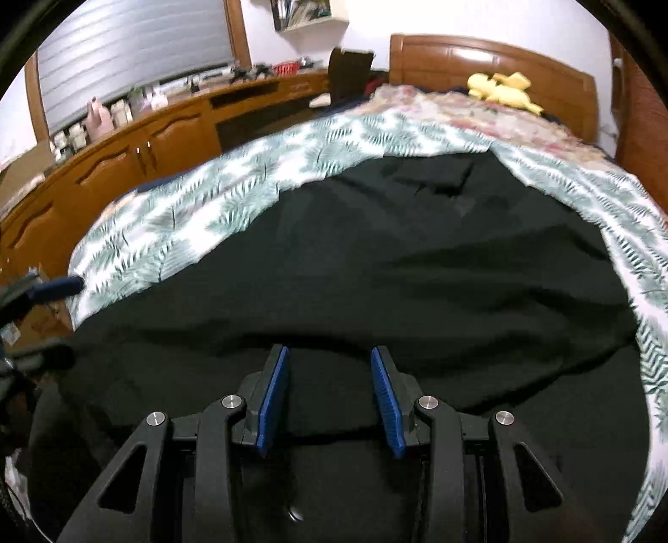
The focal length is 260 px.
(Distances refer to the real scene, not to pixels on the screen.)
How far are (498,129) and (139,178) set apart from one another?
4.842ft

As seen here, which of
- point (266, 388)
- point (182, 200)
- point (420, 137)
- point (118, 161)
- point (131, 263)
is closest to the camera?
point (266, 388)

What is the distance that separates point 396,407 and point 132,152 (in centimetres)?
129.8

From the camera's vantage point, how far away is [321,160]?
0.48 metres

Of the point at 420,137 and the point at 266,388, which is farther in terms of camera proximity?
the point at 420,137

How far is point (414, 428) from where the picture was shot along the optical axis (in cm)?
7.1

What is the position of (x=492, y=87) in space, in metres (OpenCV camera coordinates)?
(0.824, -0.966, 1.008)

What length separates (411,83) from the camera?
1400 mm

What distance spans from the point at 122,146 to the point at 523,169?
4.474 ft

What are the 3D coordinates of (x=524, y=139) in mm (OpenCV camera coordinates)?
(661, -466, 702)

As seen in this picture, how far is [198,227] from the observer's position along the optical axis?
32.9cm

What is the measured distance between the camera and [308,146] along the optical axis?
0.57 meters

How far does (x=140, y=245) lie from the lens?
31.5 centimetres

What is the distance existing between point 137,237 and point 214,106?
1.12 m

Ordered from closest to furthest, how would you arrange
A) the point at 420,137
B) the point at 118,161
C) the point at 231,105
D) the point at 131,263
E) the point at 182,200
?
the point at 131,263, the point at 182,200, the point at 420,137, the point at 118,161, the point at 231,105

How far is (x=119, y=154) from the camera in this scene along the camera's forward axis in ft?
2.65

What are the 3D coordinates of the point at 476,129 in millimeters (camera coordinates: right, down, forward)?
(478, -482, 742)

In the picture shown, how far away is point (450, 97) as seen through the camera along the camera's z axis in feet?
3.56

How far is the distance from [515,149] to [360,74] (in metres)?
1.06

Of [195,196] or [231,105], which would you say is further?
[231,105]

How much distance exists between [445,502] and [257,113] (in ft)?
5.28

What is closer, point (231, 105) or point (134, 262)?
point (134, 262)

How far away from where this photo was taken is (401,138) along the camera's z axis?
0.59 meters
